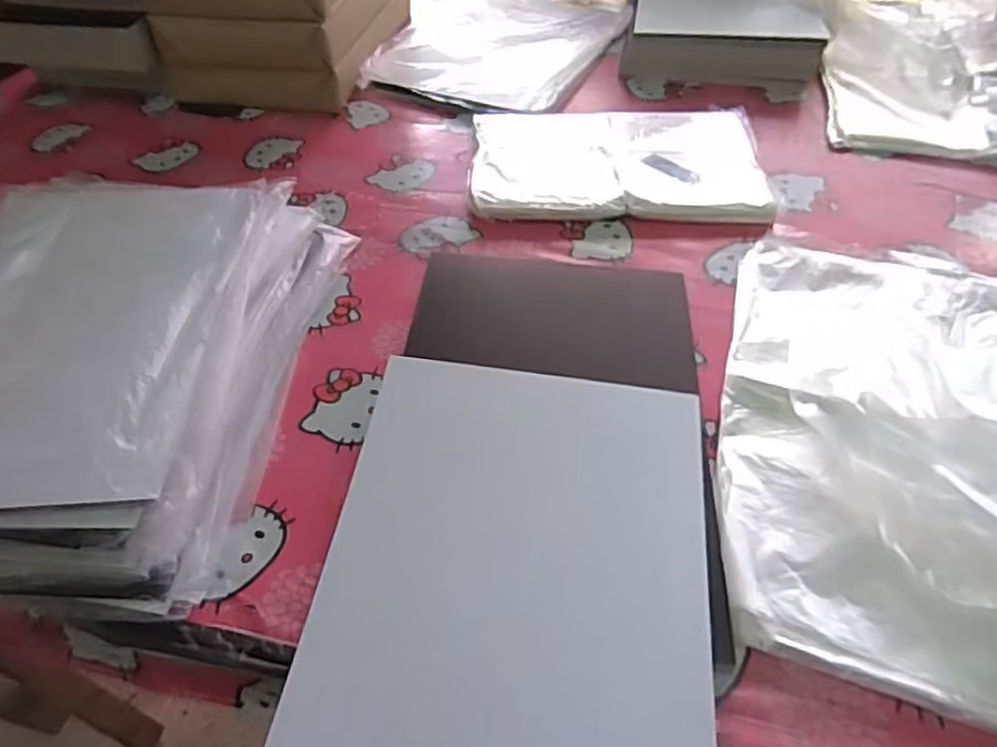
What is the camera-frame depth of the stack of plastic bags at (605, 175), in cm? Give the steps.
Edges: (469, 173), (765, 173)
True size across the line of sight ≈ 34.9 cm
Size in pixels = 765 - 469 = 296 px
Focal length ≈ 700 px
Distance from the camera = focal length × true size / size in pixels = 700 × 34.9 / 296 = 82.5 cm
